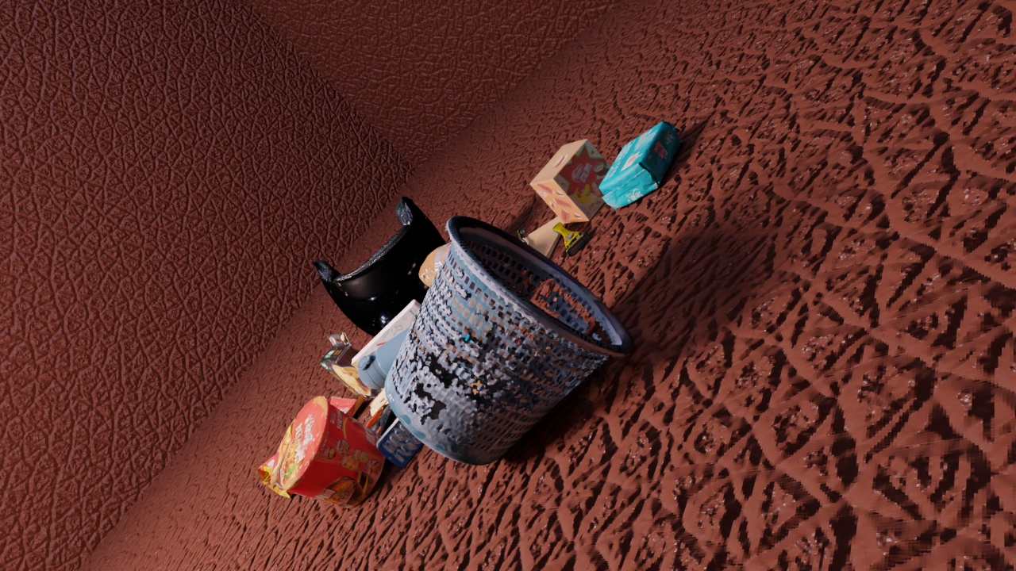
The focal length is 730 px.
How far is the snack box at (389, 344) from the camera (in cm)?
125.9
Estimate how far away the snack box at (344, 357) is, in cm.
132.6
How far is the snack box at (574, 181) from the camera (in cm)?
116.9
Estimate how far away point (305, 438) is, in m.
1.266
